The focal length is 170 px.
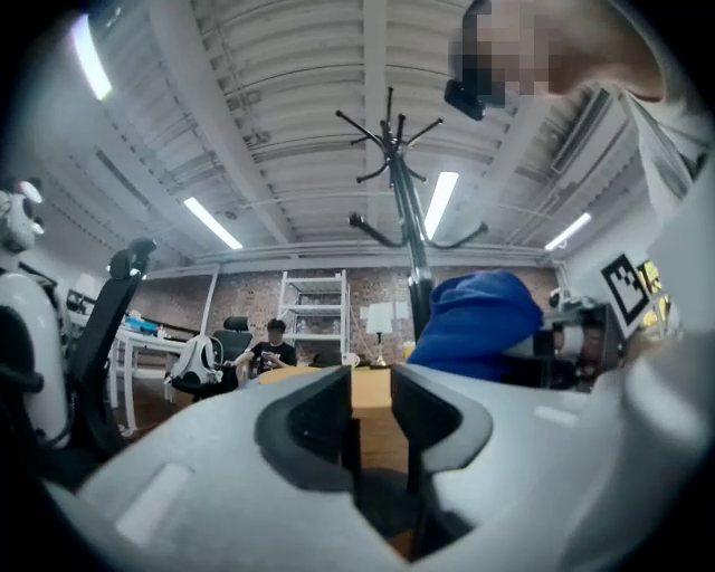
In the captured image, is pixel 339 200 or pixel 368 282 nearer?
pixel 339 200

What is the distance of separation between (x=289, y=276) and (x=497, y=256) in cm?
432.1

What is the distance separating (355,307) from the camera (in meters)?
2.777

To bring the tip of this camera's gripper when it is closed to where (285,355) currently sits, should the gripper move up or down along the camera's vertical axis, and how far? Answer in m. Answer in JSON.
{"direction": "down", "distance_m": 0.666}

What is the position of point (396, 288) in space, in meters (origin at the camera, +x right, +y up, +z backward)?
(0.580, -0.079, -2.897)

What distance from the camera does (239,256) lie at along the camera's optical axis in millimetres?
3053

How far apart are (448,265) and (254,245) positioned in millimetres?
3982

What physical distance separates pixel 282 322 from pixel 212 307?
8.514 ft

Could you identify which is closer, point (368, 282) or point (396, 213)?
point (396, 213)

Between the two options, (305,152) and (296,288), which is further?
(296,288)

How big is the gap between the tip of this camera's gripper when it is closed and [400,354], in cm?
262.7

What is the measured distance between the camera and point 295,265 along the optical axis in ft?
10.211

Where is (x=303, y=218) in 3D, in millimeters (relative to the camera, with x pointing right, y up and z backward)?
(-1003, 1115, -2655)

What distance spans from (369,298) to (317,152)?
2240 millimetres

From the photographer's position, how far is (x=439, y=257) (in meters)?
3.062

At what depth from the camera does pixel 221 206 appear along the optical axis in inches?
84.09

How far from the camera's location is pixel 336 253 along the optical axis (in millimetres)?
2978

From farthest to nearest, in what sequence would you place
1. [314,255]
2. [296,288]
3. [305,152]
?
[314,255]
[296,288]
[305,152]

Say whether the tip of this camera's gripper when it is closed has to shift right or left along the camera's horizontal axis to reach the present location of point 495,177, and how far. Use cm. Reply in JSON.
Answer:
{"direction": "right", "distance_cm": 165.7}

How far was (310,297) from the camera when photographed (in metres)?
2.848

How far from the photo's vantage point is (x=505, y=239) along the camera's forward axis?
277.0 cm

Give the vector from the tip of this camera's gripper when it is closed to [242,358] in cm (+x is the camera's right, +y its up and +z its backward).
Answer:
(-111.3, -63.0, -118.4)

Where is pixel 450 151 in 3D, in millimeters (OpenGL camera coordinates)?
(1037, 1571, -1549)

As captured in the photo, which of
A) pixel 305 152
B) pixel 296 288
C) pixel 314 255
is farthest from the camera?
pixel 314 255

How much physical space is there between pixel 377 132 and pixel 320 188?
44.22 inches

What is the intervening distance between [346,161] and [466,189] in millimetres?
1722

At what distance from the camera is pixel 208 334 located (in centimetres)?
259.0
